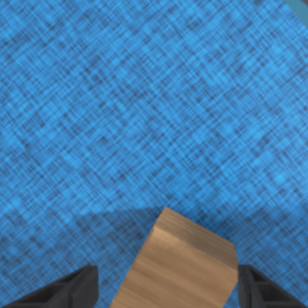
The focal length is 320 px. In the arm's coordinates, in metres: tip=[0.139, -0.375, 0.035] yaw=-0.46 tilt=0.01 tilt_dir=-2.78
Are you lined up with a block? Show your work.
Block: pixel (178, 282)
Where the gripper would land: (173, 260)
Offset right in the image ≈ 0.002 m
Offset up in the image ≈ -0.011 m
Image right, in the arm's axes = (cos(yaw), sin(yaw)) = (cos(-0.46), sin(-0.46)) = (0.896, -0.444)
Image up, in the arm's axes = (-sin(yaw), cos(yaw)) = (0.444, 0.896)
Move = offset right × image right + offset up × image up = 0.002 × (0.896, -0.444) + (-0.011) × (0.444, 0.896) = (-0.003, -0.011) m
Target = tip + move = (0.139, -0.375) + (-0.003, -0.011) = (0.136, -0.386) m
Distance to move = √((-0.003)² + (-0.011)²) = 0.011 m
Lined up (within 0.02 m)? 0.011 < 0.02, so yes
